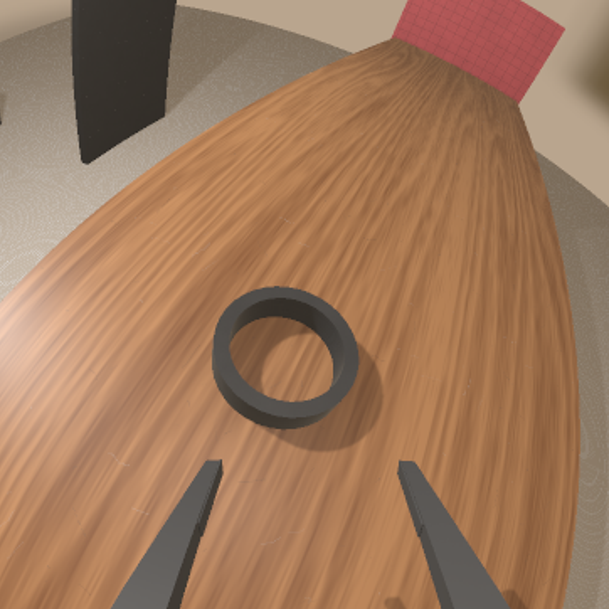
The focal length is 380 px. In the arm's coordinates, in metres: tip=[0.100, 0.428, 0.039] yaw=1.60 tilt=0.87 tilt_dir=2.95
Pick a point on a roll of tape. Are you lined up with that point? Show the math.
Roll of tape: pixel (296, 312)
Spot straight below the gripper: (264, 501)
Gap right in the image ~ 0.014 m
Gap up in the image ~ 0.132 m
Image right, in the arm's axes = (cos(yaw), sin(yaw)) = (cos(1.60), sin(1.60)) = (-0.029, 1.000)
Image up, in the arm's axes = (-sin(yaw), cos(yaw)) = (-1.000, -0.029)
Move = gap right * image right + gap up * image up = 0.014 * (-0.029, 1.000) + 0.132 * (-1.000, -0.029) = (-0.132, 0.010) m
New position = tip + move = (0.100, 0.428) + (-0.132, 0.010) = (-0.032, 0.438) m
Length of the move = sqrt((-0.132)**2 + 0.010**2) = 0.132 m
Lined up (within 0.02 m)? 0.132 >= 0.02, so no
